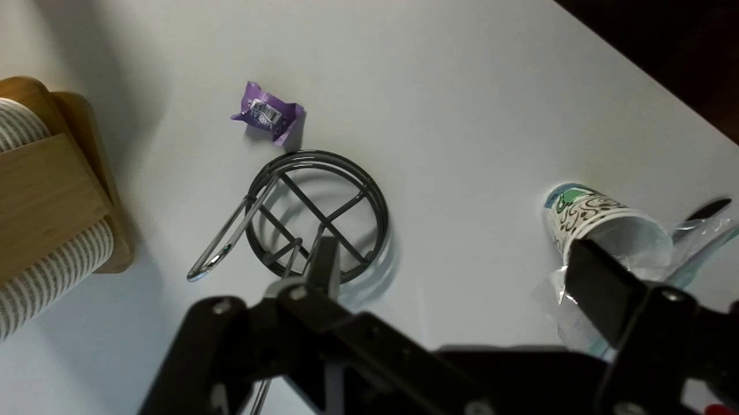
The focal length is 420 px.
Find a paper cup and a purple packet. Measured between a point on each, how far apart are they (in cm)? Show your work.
Paper cup: at (583, 215), depth: about 39.6 cm
Purple packet: at (268, 114), depth: about 43.2 cm
Difference in the image plane: about 32.1 cm
Depth difference = 43.2 - 39.6 = 3.6 cm
Total distance = sqrt(difference in the image plane^2 + depth difference^2) = sqrt(32.1^2 + 3.6^2) = 32.3 cm
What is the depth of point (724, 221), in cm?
47.9
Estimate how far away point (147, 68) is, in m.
0.442
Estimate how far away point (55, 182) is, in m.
0.398
